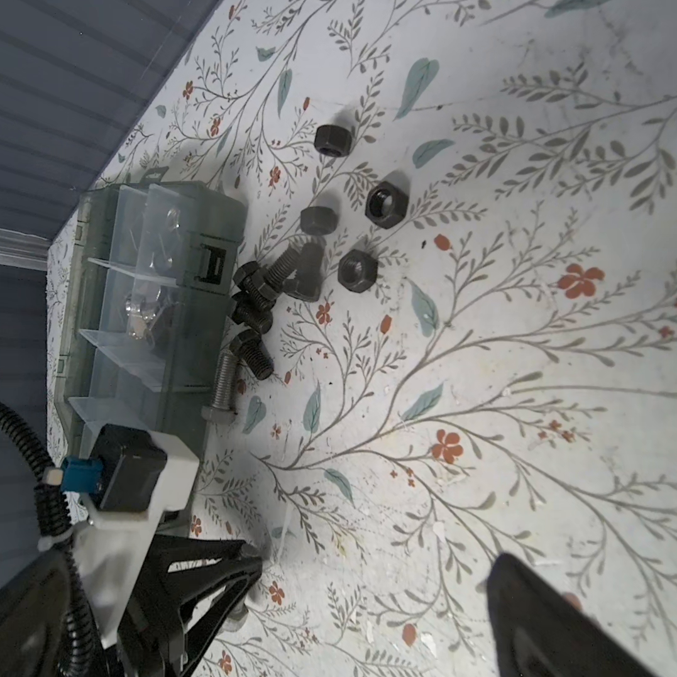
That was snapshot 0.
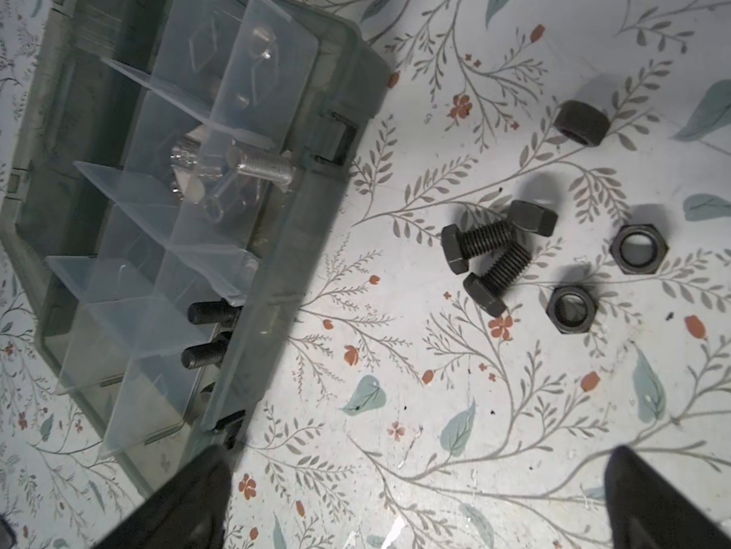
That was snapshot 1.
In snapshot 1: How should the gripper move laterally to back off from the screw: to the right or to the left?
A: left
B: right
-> A
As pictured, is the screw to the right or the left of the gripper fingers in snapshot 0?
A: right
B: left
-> B
